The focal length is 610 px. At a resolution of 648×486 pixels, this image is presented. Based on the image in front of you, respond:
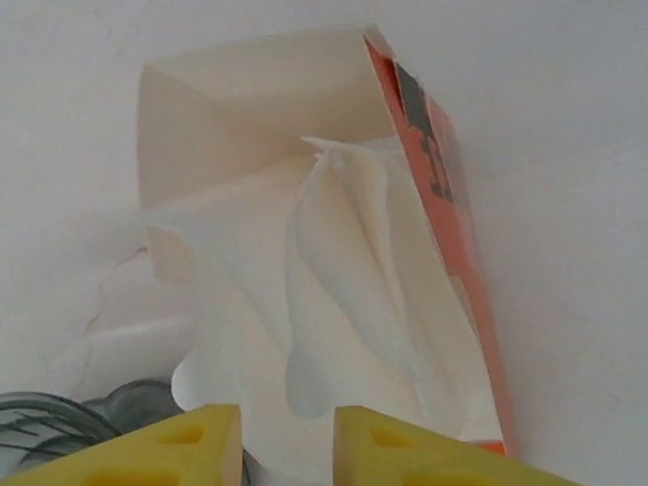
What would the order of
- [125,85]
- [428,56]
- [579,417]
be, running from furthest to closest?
[125,85], [428,56], [579,417]

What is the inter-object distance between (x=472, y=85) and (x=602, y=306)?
96 mm

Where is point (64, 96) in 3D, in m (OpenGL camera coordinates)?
(-0.124, 0.070, -0.277)

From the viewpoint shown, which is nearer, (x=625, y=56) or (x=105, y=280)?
(x=625, y=56)

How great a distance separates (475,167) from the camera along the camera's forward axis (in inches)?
9.44

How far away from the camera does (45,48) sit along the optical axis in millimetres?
281

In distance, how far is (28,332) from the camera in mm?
270

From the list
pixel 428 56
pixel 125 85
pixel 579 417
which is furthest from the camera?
pixel 125 85

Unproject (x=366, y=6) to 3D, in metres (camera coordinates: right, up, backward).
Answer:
(0.018, 0.100, -0.254)

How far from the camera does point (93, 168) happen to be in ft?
0.890

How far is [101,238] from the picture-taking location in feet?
0.877

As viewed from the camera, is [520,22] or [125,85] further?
[125,85]

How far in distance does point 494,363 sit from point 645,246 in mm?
70

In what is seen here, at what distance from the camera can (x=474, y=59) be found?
243mm

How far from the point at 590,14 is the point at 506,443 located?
0.535 ft

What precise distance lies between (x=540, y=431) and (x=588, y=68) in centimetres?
13.7

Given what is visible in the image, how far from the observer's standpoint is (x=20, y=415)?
18.0 centimetres

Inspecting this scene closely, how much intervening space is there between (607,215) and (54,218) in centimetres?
23.3

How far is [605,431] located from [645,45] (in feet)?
0.468

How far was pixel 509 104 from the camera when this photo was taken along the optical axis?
0.785 ft

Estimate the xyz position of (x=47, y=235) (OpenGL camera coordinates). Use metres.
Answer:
(-0.129, 0.003, -0.273)

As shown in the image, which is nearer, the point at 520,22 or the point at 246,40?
the point at 520,22

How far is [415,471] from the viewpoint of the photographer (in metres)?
0.072
